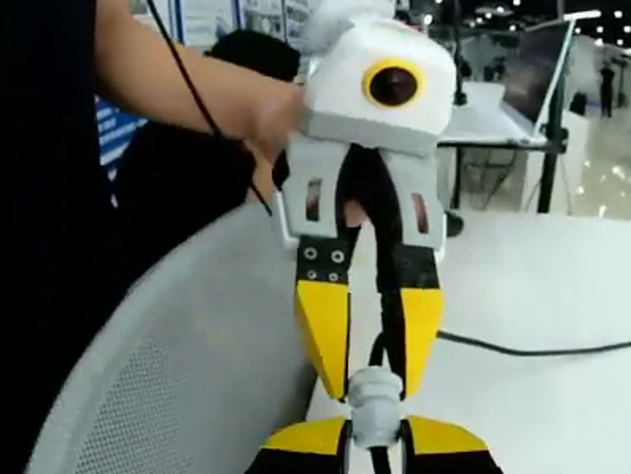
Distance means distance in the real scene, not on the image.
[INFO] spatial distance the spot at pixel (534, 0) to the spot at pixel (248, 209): 5.899 m
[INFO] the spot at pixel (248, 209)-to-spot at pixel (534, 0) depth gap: 3.090 m
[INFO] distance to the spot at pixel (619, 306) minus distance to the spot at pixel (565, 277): -0.073 m
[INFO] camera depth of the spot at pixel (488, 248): 0.477 m
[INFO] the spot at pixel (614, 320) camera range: 0.296 m
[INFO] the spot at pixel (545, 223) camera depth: 0.517 m
